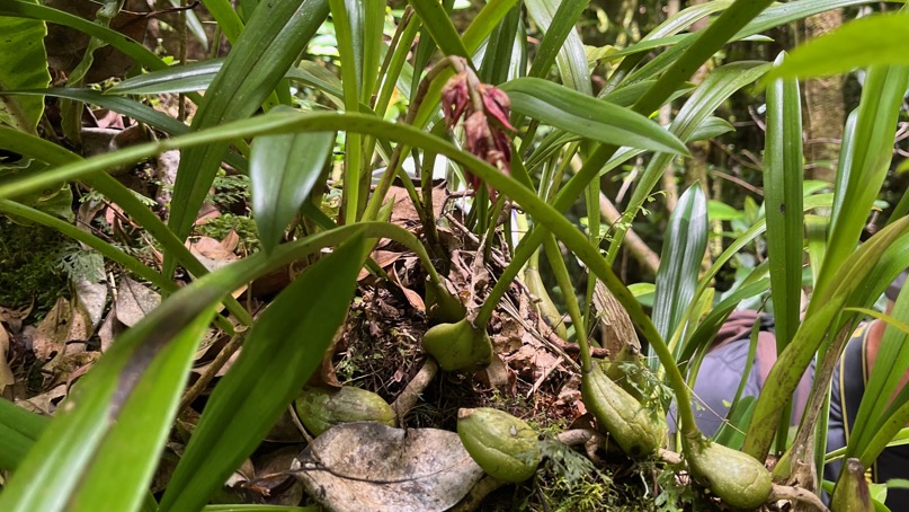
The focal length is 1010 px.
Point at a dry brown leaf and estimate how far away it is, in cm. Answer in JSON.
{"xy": [385, 473], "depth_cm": 43.9}
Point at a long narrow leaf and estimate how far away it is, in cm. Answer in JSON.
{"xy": [256, 388], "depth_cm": 37.1}
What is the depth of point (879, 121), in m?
0.50
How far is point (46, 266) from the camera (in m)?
0.60
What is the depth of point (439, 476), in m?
0.44
